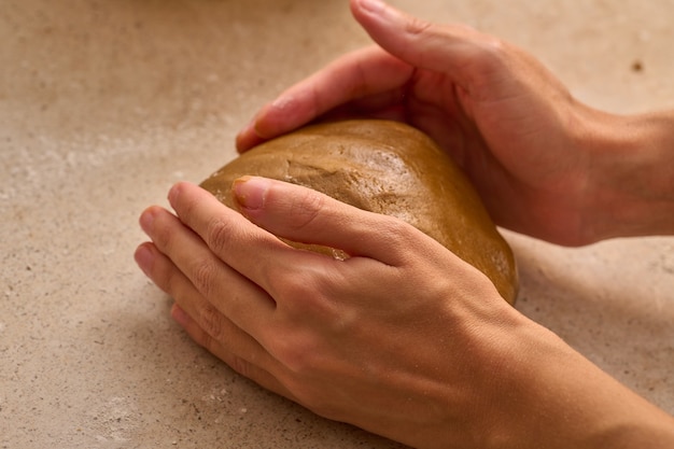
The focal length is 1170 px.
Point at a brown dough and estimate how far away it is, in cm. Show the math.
Location: (384, 184)
Edge pixels: (268, 141), (511, 253)
Span in pixels = sqrt((511 - 268)^2 + (253 - 141)^2) = 268 px
Actual span ≈ 13.5 cm
Depth = focal length * actual span / span in pixels = 1170 * 13.5 / 268 = 58.9 cm
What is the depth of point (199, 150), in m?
0.731
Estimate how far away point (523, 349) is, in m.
0.506
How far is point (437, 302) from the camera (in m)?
0.503
